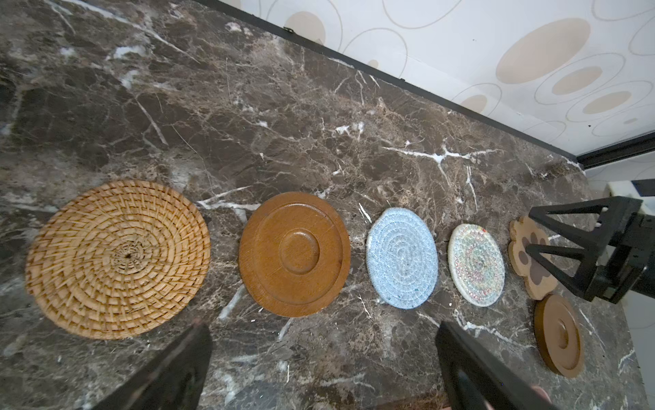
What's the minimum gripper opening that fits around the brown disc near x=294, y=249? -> To grasp the brown disc near x=294, y=249, the gripper must open about 10.7 centimeters.
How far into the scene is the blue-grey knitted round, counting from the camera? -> From the viewpoint of this photo, the blue-grey knitted round is 27.3 centimeters away.
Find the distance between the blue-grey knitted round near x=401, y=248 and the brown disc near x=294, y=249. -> The distance of the blue-grey knitted round near x=401, y=248 from the brown disc near x=294, y=249 is about 13.1 centimeters.
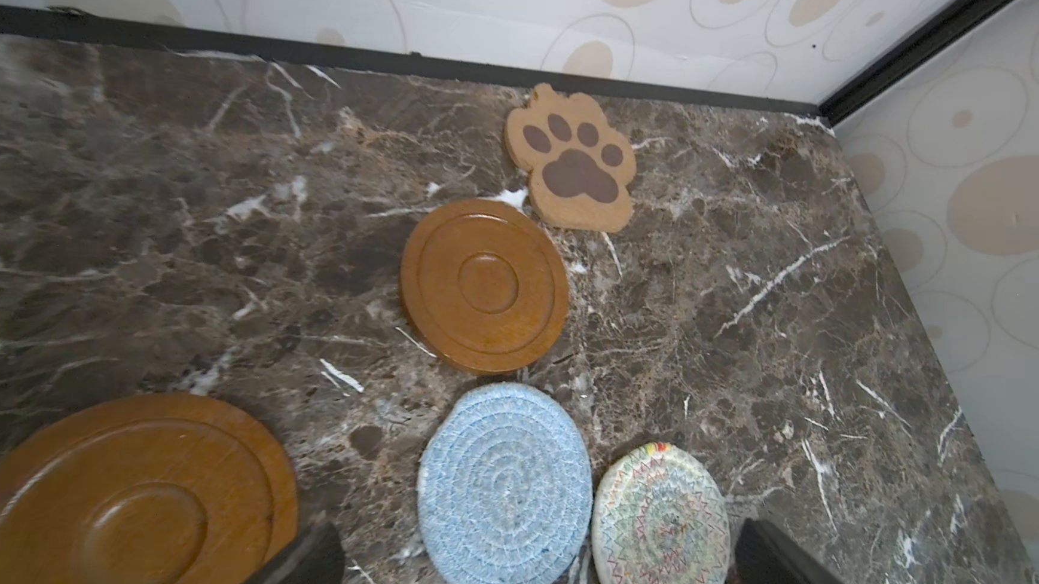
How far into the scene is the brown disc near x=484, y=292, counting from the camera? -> From the viewpoint of this photo, the brown disc near x=484, y=292 is 25.7 centimeters away.
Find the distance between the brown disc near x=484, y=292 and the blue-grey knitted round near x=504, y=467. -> The distance of the brown disc near x=484, y=292 from the blue-grey knitted round near x=504, y=467 is about 9.9 centimeters.
